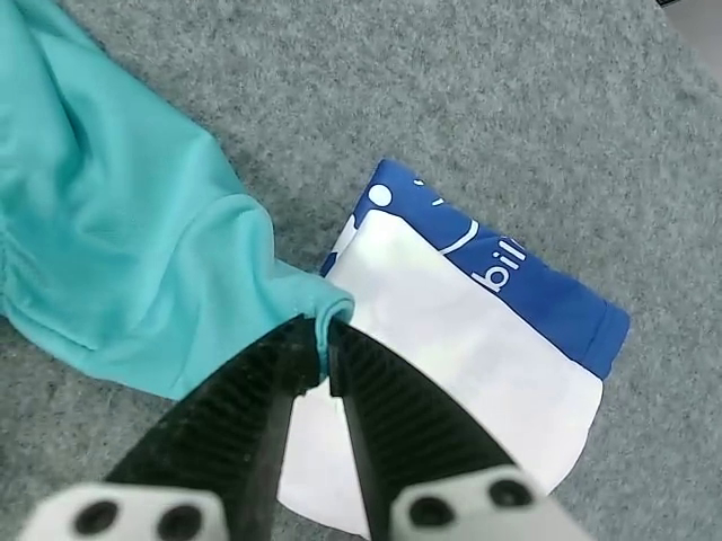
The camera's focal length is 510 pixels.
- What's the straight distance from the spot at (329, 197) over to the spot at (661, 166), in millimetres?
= 217
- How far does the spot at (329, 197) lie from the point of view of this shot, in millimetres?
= 258
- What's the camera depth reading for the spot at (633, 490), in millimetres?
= 348
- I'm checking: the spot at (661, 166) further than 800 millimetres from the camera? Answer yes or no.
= no
